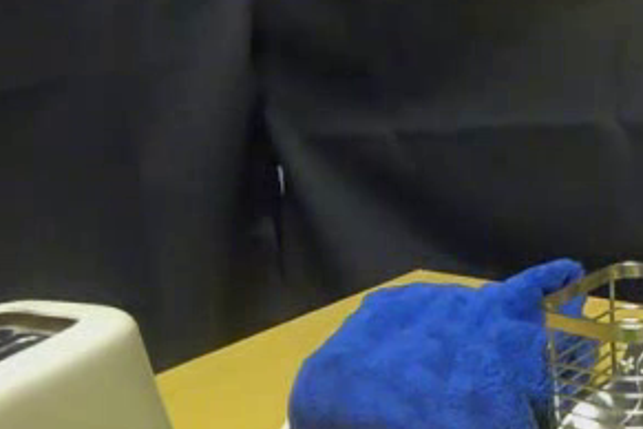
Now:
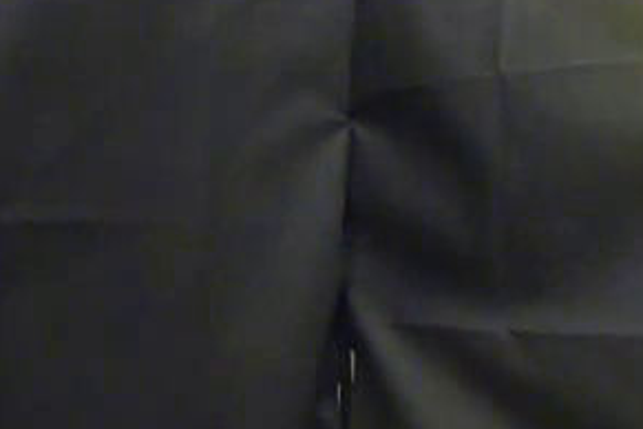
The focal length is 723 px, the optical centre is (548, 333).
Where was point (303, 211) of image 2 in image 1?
[209, 46]
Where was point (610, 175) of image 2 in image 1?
out of view
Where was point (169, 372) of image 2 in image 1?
[81, 210]
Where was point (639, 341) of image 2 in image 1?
[505, 139]
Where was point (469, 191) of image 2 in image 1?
[352, 5]
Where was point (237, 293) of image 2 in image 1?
[144, 130]
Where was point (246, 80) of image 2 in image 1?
out of view
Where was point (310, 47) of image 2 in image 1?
out of view
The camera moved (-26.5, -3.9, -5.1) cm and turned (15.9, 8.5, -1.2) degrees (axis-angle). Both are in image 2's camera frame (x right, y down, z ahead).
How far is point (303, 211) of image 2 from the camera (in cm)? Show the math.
In image 1: (209, 46)
Lens distortion: too large to triangulate
Depth ≈ 92.3 cm
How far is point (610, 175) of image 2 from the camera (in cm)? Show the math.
In image 1: out of view, so can't triangulate
Depth ≈ 83.9 cm
